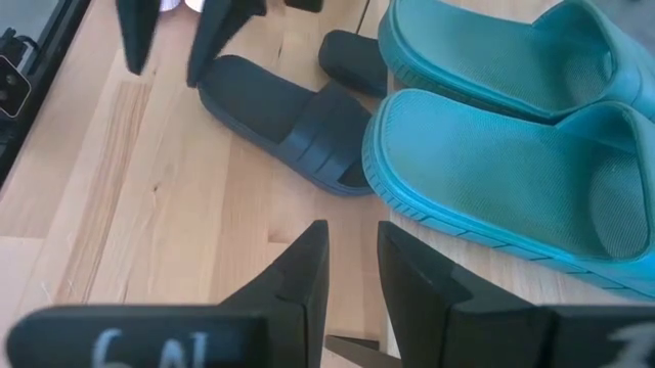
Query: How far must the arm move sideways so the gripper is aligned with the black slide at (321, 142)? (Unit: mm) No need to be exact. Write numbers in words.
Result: Sixteen millimetres left.
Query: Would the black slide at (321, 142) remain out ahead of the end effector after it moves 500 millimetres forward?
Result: No.
